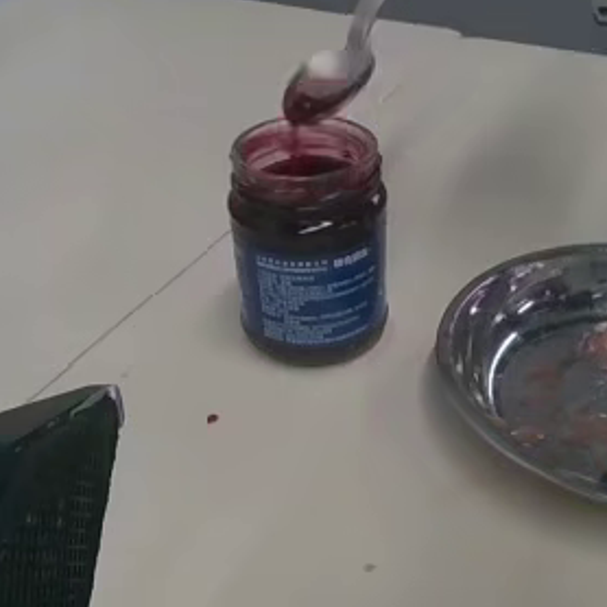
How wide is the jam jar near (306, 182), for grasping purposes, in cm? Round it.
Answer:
5 cm.
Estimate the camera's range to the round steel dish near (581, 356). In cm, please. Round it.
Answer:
32 cm.
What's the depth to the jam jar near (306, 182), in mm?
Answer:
284 mm.
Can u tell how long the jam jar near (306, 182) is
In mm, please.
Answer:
86 mm.
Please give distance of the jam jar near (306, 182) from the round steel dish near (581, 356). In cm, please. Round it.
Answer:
12 cm.
